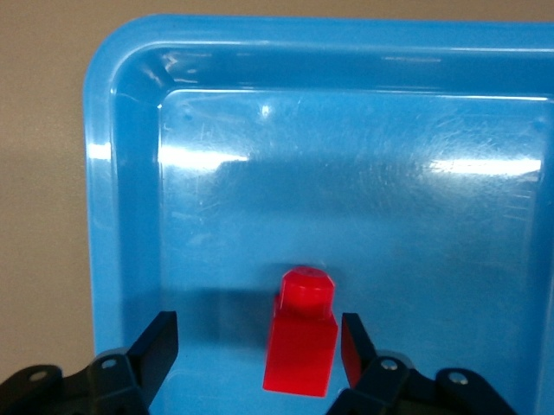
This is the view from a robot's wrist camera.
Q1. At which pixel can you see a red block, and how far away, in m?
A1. (x=300, y=347), 0.156 m

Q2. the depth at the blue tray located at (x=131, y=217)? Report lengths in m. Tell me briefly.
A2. Roughly 0.159 m.

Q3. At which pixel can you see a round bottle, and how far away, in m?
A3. The camera can't see the round bottle from here.

